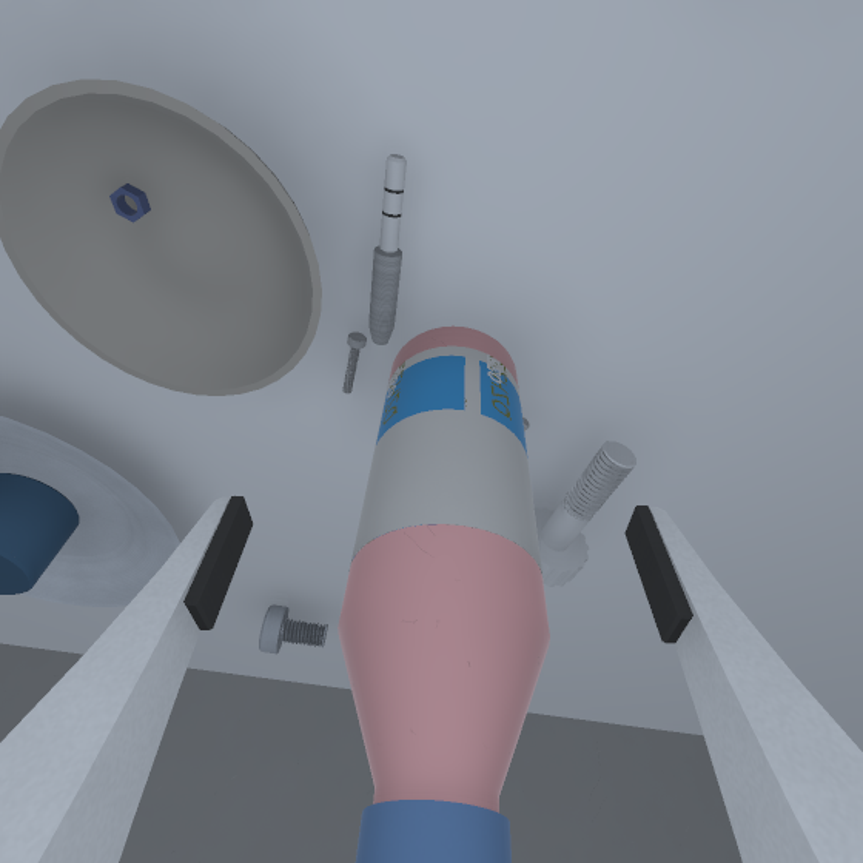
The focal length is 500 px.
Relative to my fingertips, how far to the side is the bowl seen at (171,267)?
I'd say 100 mm to the left.
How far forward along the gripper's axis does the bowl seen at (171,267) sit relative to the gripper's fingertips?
The bowl seen at (171,267): 114 mm.
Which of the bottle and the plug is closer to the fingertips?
Closer one's the bottle.
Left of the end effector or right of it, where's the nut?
Left, judging by the image.
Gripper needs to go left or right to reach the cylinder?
Left.
